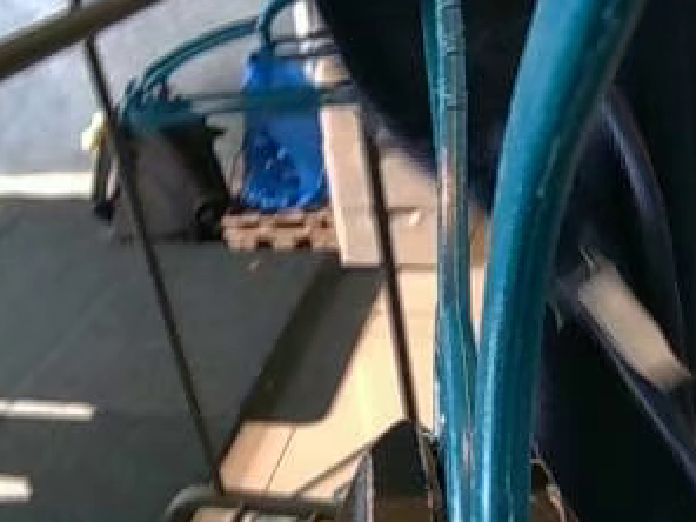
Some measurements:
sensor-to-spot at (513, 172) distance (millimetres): 64
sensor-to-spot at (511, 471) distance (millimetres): 71
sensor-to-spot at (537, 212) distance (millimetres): 64
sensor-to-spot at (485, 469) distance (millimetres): 72
